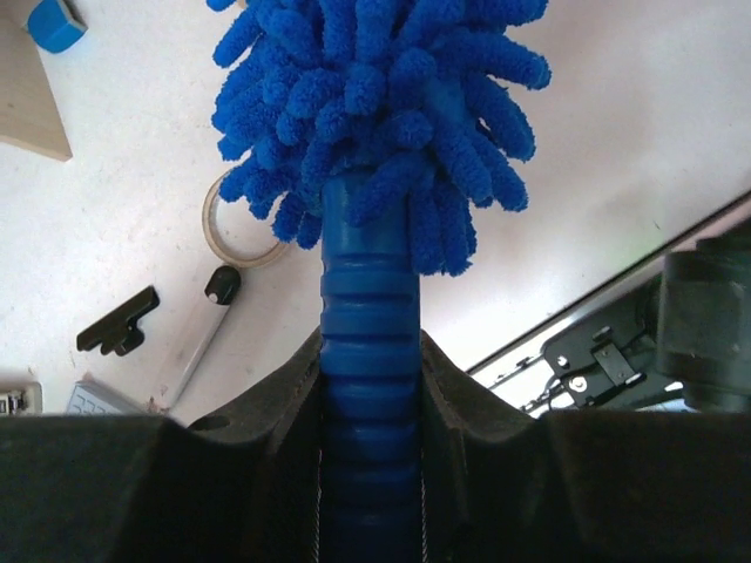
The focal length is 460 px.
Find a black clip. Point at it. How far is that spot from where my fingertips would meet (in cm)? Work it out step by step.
Where the fingertips would meet: at (370, 336), depth ≈ 14.9 cm
Black clip: at (115, 331), depth ≈ 44.2 cm
Ahead = object depth - fingertip depth = 44.2 - 14.9 = 29.3 cm
Right of the fingertips ≈ -25.0 cm
Down from the fingertips ≈ 3.1 cm
Distance = √(ahead² + right² + down²) = √(29.3² + (-25.0)² + 3.1²) = 38.6 cm
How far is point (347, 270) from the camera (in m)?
0.109
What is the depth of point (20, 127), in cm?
42.7
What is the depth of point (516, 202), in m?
0.108
